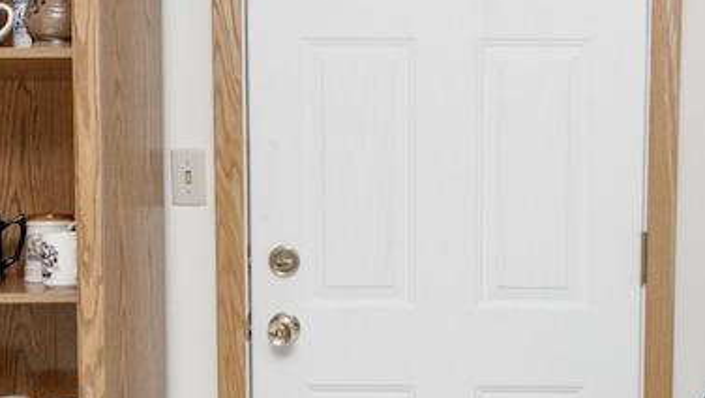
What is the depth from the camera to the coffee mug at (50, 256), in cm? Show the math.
Edges: (50, 215), (50, 289)
True size parallel to the image plane ≈ 14.1 cm
Apparent size = 289 − 215 = 74 px
Focal length ≈ 1120 px
Depth = focal length × true size / apparent size = 1120 × 14.1 / 74 = 213.4 cm
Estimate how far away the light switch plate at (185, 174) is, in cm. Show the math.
Edges: (187, 148), (188, 207)
True size parallel to the image plane ≈ 12.8 cm
Apparent size = √((188 − 187)² + (207 − 148)²) = 59 px
Depth = focal length × true size / apparent size = 1120 × 12.8 / 59 = 243.0 cm
